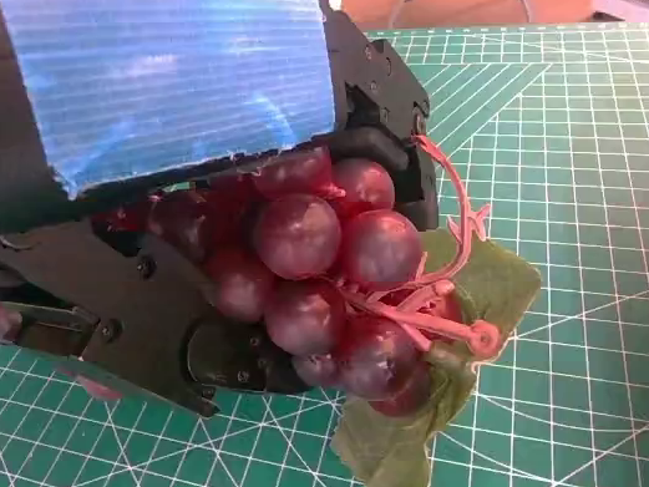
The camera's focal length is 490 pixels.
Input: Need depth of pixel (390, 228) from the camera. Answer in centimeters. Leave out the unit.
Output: 10.2
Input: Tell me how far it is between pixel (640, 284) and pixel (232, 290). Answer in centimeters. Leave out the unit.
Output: 12.7
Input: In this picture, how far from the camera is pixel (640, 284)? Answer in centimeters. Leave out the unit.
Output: 14.8
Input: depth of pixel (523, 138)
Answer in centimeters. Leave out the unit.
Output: 20.3
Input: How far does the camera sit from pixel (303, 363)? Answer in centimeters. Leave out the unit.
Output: 11.2
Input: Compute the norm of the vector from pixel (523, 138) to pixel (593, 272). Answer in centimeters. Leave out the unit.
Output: 7.2
